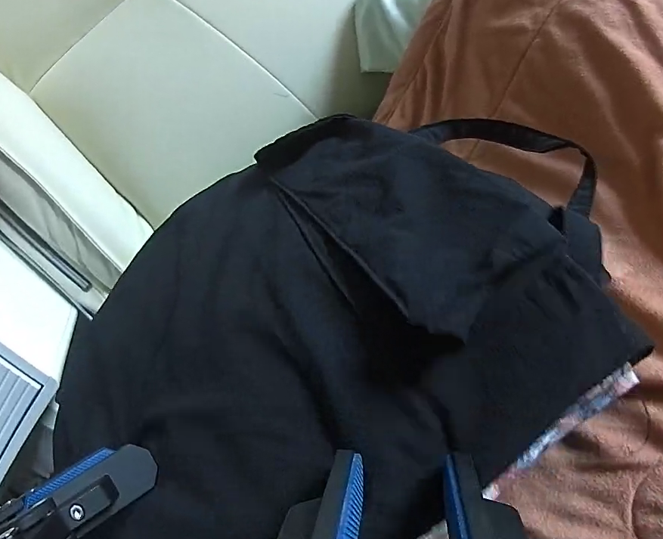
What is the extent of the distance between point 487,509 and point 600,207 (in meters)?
0.237

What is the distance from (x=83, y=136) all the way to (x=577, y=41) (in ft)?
1.742

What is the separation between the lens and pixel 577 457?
198mm

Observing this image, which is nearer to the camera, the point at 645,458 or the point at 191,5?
the point at 645,458

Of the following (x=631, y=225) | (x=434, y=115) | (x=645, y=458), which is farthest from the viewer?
(x=434, y=115)

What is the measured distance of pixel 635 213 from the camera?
0.243 meters

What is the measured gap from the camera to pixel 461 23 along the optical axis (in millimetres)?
364

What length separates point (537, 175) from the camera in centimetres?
28.9

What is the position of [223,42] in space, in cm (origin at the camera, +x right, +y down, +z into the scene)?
(-15.3, -30.8, 58.1)

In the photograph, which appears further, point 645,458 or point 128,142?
point 128,142

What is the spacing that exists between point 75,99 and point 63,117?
27mm

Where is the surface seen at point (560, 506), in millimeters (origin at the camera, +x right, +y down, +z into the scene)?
(109, 113, 190)

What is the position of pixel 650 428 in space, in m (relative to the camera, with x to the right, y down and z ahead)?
(0.153, 0.073, 0.184)

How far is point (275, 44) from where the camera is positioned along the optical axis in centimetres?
60.7

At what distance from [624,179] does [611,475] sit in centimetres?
18.0

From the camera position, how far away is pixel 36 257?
50.8cm

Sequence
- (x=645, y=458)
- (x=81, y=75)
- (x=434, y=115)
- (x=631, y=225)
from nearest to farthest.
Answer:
(x=645, y=458) → (x=631, y=225) → (x=434, y=115) → (x=81, y=75)

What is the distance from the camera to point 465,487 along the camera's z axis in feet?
0.295

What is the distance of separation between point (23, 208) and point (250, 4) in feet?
1.293

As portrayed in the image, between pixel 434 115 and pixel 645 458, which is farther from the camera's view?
pixel 434 115

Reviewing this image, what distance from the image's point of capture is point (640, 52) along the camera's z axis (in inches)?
11.27

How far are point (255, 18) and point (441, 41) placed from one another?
342 millimetres

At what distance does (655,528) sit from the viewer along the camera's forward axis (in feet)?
0.511
